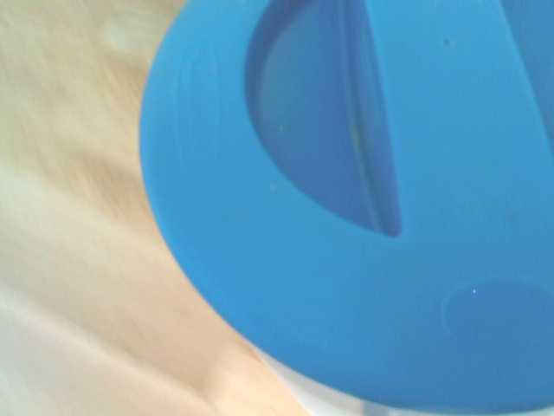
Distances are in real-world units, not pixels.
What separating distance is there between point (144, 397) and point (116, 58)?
0.336 m

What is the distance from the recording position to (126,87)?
543 mm

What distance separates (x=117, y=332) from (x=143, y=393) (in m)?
0.060

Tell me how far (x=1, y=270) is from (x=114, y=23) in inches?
10.77

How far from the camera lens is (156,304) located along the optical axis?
49.8 centimetres

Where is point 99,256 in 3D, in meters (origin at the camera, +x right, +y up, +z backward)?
(-0.172, -0.051, -0.508)

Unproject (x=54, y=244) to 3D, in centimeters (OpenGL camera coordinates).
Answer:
(-21.5, -4.0, -51.0)

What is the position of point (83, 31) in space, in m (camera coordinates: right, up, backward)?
(-0.203, 0.180, -0.554)

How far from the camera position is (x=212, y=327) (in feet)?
1.616

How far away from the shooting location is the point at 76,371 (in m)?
0.483

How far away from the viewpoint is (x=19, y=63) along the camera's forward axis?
1.799ft

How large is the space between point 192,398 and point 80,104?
1.016ft

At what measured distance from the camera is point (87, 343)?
0.488 meters

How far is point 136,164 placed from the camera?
0.528 meters

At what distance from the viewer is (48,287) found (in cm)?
50.1

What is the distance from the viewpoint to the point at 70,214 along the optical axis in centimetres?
51.7

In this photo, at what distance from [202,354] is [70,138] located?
251 mm

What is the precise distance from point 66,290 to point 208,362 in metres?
0.151
